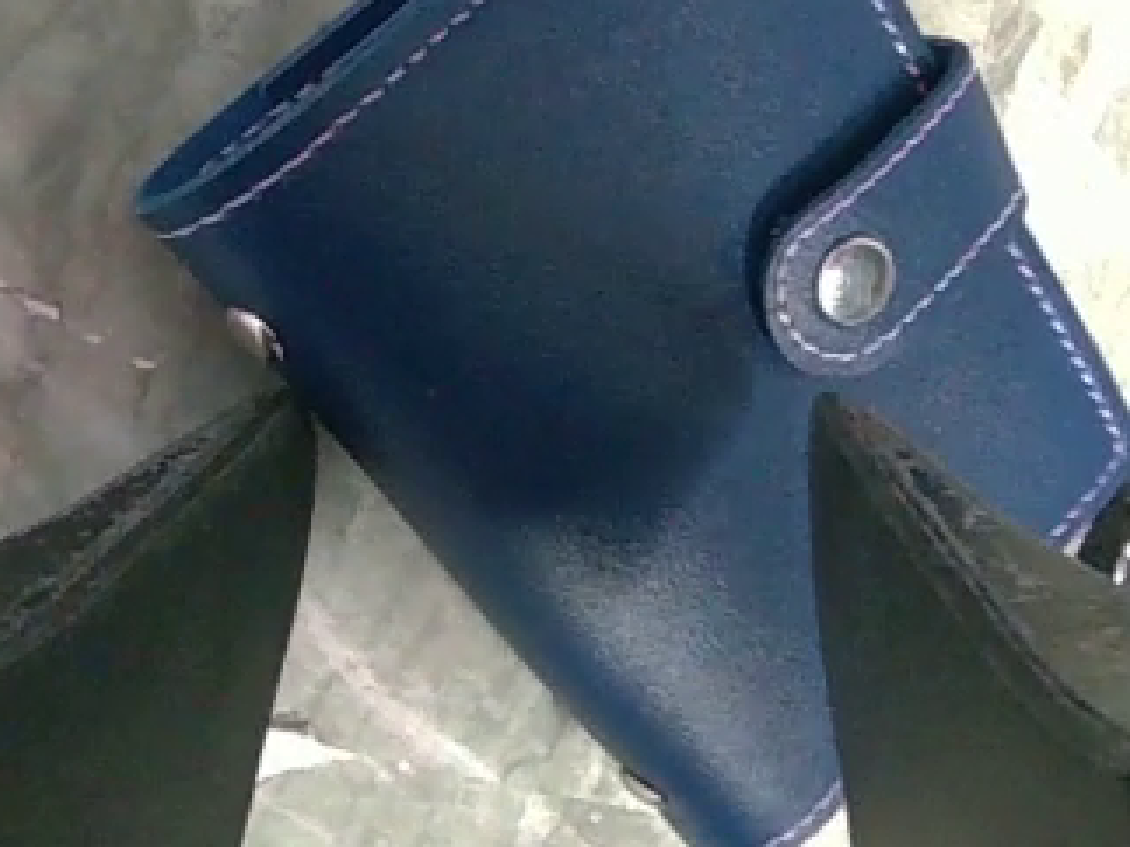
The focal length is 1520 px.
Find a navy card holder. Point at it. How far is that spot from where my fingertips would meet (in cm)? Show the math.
Where the fingertips would meet: pixel (546, 432), depth ≈ 14.9 cm
Navy card holder: pixel (606, 201), depth ≈ 14.9 cm
Ahead = object depth − fingertip depth = 14.9 − 14.9 = 0.0 cm
Right of the fingertips ≈ 0.6 cm
Down from the fingertips ≈ -2.3 cm
Distance = √(ahead² + right² + down²) = √(0.0² + 0.6² + (-2.3)²) = 2.4 cm
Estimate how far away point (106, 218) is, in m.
0.14
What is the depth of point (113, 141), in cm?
13.8
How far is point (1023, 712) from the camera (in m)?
0.08
